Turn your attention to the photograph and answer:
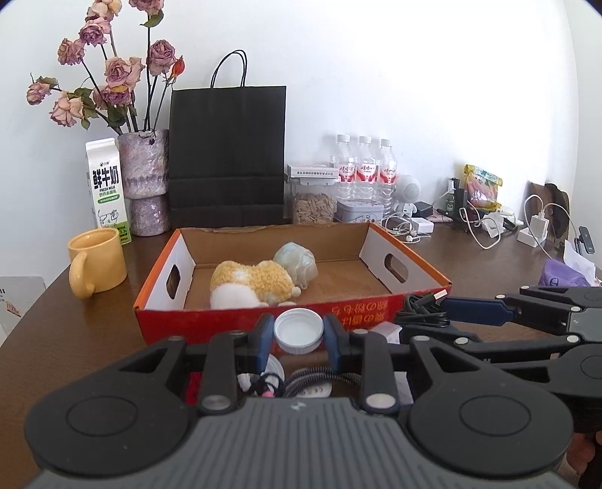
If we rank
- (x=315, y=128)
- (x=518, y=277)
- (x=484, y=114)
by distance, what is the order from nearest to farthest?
(x=518, y=277) < (x=315, y=128) < (x=484, y=114)

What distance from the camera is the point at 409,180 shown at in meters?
0.712

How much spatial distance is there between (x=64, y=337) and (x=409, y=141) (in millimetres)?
890

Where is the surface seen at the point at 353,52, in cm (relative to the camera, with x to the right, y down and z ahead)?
(14.3, -52.7, 60.1)

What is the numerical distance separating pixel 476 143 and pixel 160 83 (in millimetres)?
972

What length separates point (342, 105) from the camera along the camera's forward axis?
0.657 m

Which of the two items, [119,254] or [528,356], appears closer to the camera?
[528,356]

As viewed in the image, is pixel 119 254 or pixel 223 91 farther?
pixel 223 91

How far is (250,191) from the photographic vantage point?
1.923ft

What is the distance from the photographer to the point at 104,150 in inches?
17.63

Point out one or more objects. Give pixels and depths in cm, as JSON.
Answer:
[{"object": "red box", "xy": [384, 314], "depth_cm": 26.8}]

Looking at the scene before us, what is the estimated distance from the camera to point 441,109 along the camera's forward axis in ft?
2.311

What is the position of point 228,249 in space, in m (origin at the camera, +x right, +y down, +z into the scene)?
(-0.113, -0.003, 0.440)

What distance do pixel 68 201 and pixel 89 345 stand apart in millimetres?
582

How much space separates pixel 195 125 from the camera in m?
0.517

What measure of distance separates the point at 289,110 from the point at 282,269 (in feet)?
1.536

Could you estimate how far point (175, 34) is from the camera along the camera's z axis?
49.4 cm

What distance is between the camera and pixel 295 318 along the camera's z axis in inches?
5.97
